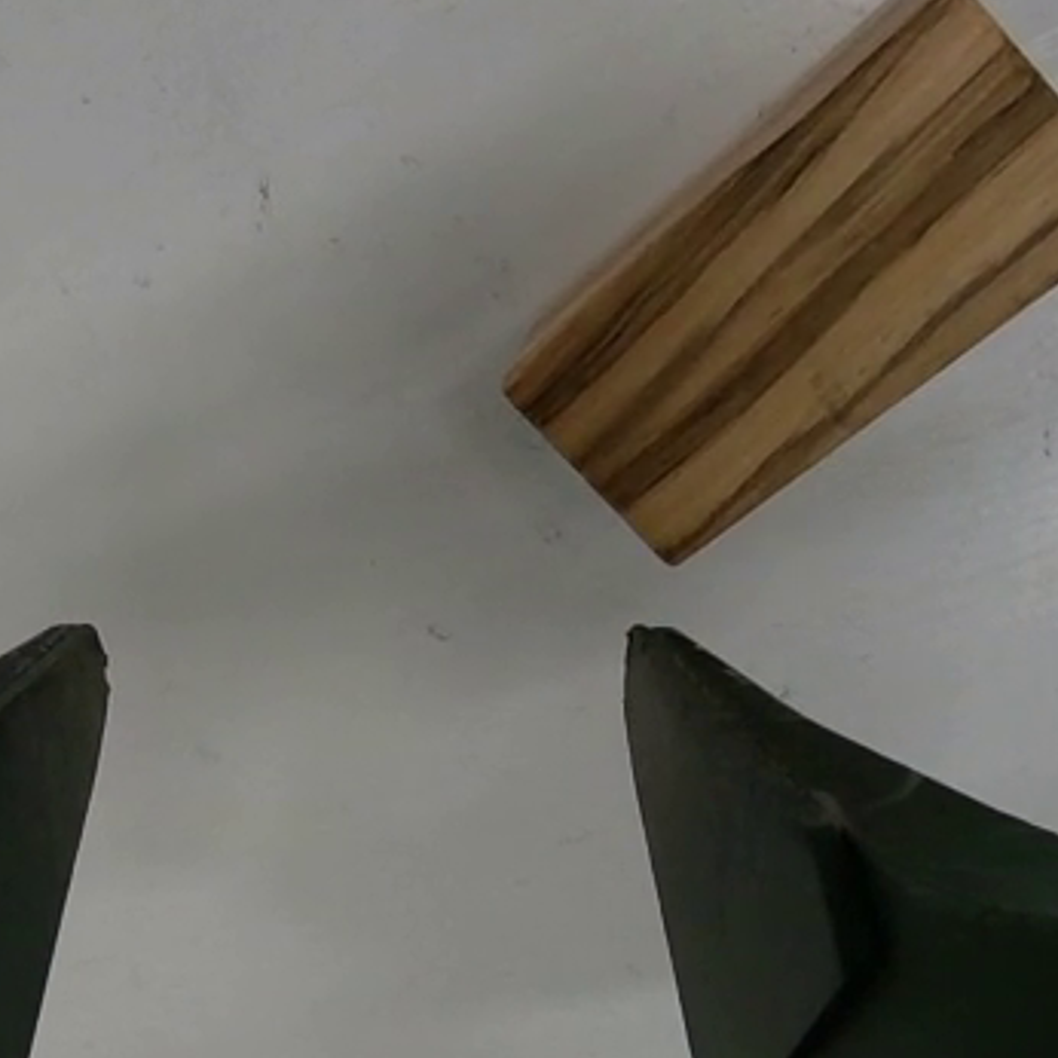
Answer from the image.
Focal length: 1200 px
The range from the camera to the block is 114 mm.
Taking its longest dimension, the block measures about 58 mm.
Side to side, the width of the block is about 30 mm.
